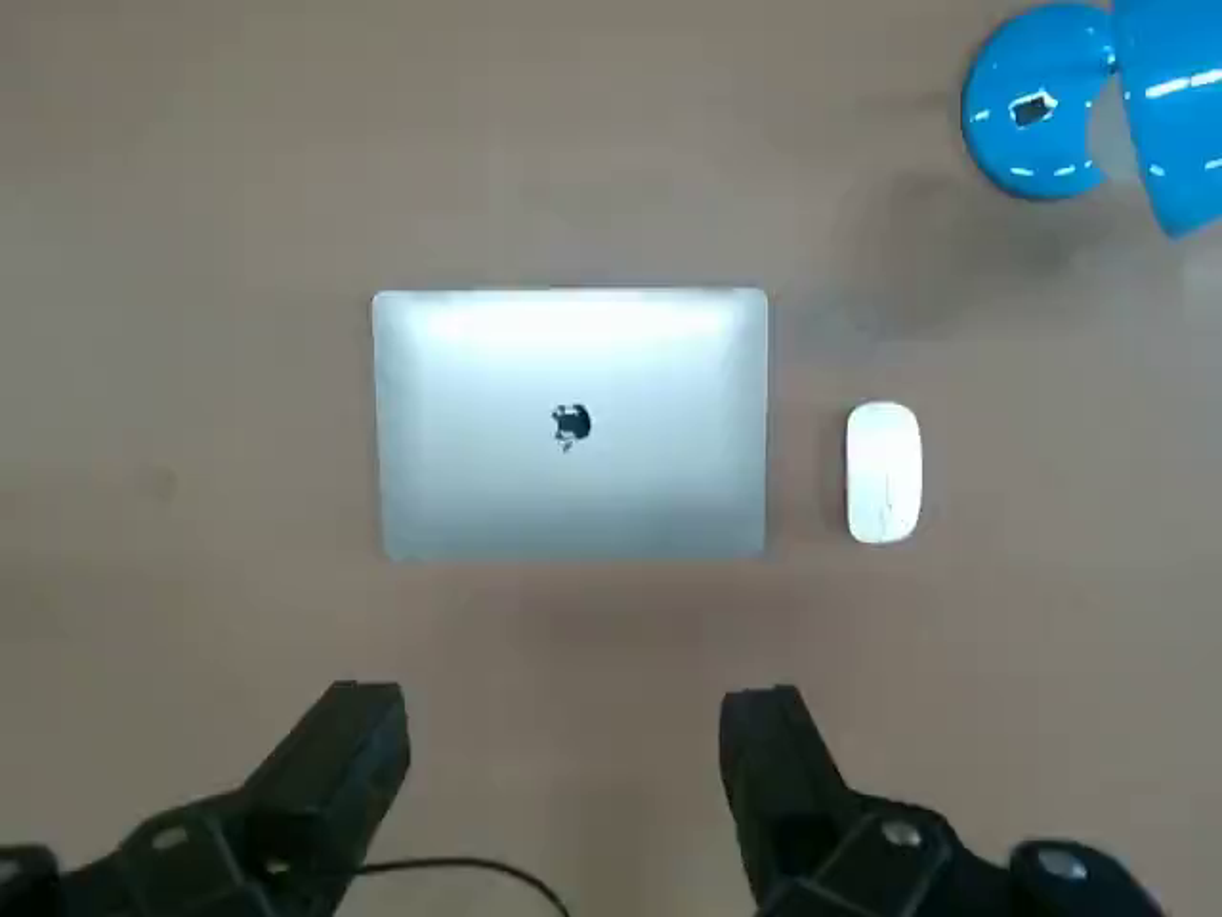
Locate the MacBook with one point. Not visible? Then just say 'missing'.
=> (x=571, y=426)
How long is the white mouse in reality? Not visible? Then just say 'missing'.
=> Lengthwise, the white mouse comes in at around 11.3 cm.
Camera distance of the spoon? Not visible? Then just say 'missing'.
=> missing
